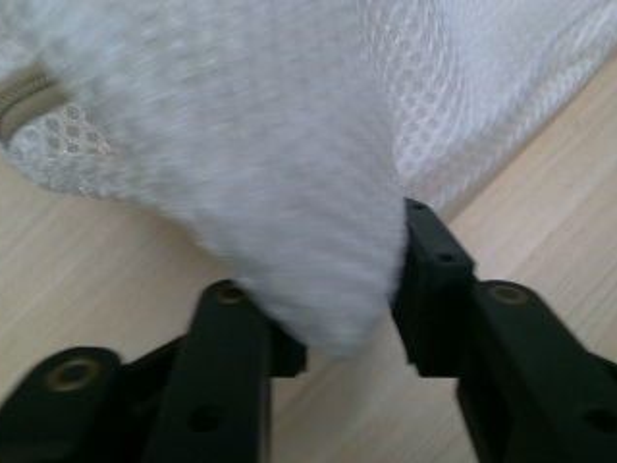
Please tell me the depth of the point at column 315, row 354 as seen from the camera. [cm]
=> 12.8
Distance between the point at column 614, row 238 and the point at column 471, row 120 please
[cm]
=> 6.8
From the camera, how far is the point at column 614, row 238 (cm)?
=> 13.7
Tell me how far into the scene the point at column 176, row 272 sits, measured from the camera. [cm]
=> 12.9
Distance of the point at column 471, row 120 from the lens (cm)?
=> 11.7
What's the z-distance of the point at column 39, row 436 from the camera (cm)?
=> 4.9
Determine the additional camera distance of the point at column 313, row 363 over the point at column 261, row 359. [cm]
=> 6.7
